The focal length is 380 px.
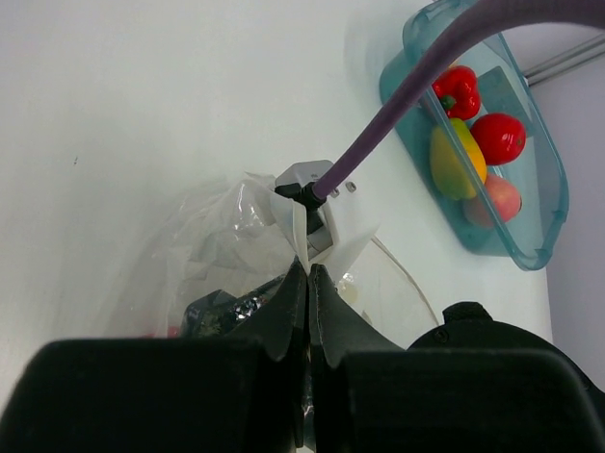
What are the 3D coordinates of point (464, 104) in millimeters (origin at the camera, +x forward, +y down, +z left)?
(494, -162, -215)

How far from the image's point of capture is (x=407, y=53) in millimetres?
413

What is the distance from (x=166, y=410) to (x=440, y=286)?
50.4 centimetres

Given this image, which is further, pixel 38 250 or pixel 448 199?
pixel 448 199

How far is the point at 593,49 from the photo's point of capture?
2.331ft

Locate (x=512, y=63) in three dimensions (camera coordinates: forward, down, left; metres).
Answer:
(0.550, -0.242, -0.311)

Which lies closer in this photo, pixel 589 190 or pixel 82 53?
pixel 82 53

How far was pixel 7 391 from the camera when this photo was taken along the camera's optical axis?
0.759 feet

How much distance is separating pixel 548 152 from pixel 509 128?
0.107 metres

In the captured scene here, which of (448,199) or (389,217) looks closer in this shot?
(389,217)

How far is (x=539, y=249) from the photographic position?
515mm

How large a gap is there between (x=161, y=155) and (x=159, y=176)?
0.019m

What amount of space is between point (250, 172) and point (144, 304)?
0.489 ft

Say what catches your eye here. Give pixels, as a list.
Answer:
- purple cable (407,101)
- zip-top bag (219,240)

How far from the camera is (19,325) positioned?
9.46 inches

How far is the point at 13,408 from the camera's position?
31 mm

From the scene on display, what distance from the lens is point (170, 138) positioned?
0.319 metres

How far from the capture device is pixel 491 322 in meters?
0.111
